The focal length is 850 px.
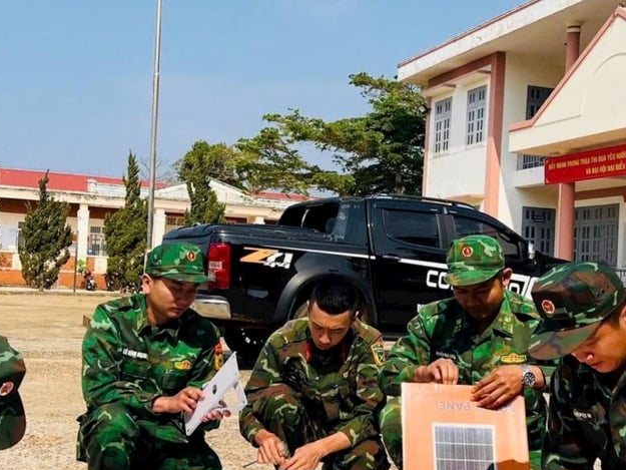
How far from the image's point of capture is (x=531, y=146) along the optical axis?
17.1m

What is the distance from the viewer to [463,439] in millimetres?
3000

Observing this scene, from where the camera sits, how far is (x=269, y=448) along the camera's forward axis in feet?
11.3

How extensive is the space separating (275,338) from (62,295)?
927 inches

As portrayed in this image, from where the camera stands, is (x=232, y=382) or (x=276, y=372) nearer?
(x=232, y=382)

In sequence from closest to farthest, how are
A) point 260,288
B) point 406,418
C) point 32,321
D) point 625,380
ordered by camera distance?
point 625,380 < point 406,418 < point 260,288 < point 32,321

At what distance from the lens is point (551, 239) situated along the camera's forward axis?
69.4ft

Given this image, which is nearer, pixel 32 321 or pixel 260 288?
pixel 260 288

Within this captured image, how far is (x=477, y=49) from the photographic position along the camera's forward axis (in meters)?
21.0

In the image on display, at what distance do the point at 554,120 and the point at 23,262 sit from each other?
62.9 ft

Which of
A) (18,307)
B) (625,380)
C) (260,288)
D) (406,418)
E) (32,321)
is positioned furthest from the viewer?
(18,307)

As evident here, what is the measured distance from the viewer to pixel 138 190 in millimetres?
30459

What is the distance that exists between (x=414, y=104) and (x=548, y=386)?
26089 mm

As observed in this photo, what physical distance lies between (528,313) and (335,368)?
90 cm

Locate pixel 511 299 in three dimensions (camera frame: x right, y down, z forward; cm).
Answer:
(88, 29, 379)

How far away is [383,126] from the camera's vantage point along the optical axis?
93.7 ft

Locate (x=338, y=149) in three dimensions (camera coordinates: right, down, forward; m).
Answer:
(0.85, -2.94, 29.38)

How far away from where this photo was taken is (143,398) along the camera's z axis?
138 inches

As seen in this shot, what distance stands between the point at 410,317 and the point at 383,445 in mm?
4466

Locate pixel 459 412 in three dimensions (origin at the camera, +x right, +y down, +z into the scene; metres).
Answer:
(0.52, 0.64, 3.04)

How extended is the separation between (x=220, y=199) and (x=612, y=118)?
25.6 meters

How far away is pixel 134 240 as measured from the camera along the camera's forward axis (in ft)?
98.3

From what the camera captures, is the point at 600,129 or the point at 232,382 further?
the point at 600,129
